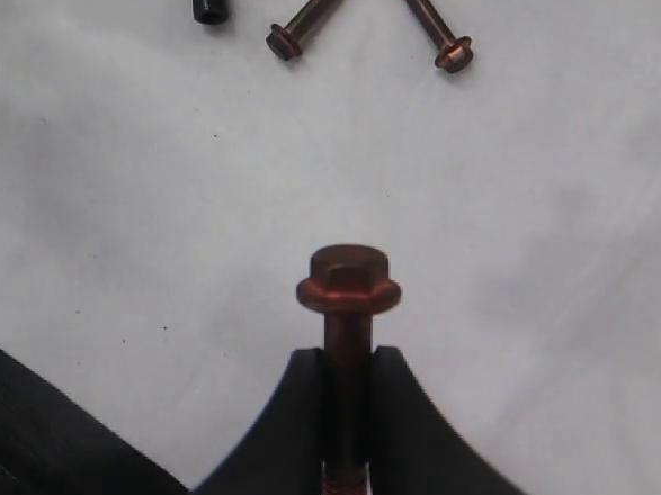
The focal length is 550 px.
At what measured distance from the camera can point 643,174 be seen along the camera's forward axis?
269mm

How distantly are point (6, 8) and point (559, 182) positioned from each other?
1.030 ft

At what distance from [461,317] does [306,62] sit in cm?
15.5

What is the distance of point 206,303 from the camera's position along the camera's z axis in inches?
11.72

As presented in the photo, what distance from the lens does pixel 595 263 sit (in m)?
0.273

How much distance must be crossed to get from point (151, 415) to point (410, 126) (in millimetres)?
204

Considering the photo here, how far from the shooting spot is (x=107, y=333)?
30.4 centimetres

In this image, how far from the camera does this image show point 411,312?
11.22 inches

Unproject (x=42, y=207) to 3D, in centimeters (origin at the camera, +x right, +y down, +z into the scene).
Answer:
(-15.8, -2.2, 30.8)

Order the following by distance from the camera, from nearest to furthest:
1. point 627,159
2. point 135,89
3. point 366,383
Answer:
point 366,383
point 627,159
point 135,89

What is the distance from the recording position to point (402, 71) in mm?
283

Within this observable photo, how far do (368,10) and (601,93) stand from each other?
0.410ft

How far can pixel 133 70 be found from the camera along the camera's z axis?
30.0 centimetres

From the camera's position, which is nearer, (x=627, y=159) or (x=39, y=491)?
(x=627, y=159)

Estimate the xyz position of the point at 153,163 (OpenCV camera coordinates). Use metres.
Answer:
(-0.095, -0.045, 0.300)

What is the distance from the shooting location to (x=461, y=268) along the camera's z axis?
0.281 meters

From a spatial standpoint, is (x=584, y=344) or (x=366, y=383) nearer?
(x=366, y=383)

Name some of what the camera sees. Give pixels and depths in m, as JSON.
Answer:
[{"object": "copper-coloured hex-head bolt", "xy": [348, 286], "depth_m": 0.100}]
